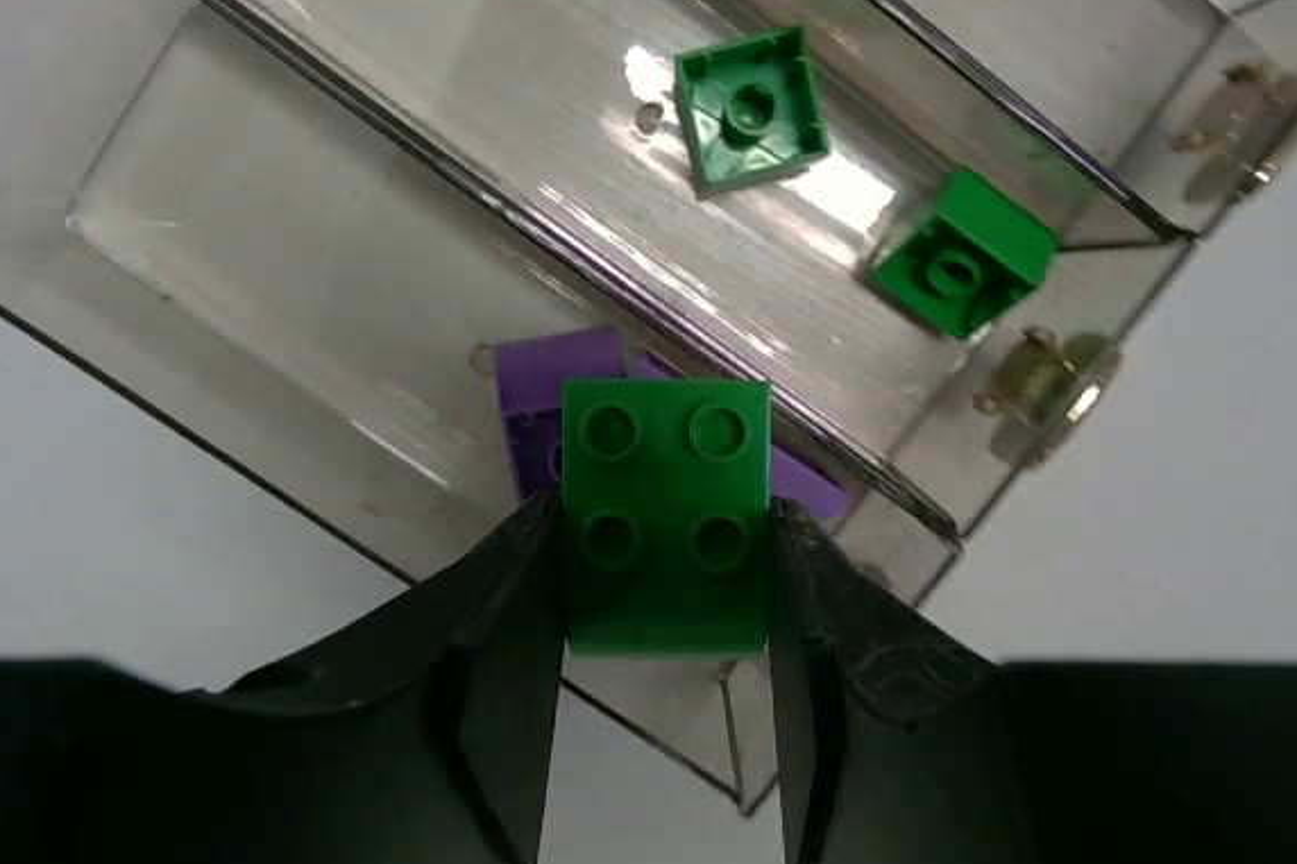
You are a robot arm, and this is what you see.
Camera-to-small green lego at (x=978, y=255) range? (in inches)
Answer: 8.5
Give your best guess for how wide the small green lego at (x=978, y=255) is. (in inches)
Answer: 1.2
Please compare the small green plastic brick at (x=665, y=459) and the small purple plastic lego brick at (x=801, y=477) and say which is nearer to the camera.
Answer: small green plastic brick
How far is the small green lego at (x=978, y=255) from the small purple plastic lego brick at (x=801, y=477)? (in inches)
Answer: 2.7
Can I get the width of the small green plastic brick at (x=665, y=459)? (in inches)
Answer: 1.2
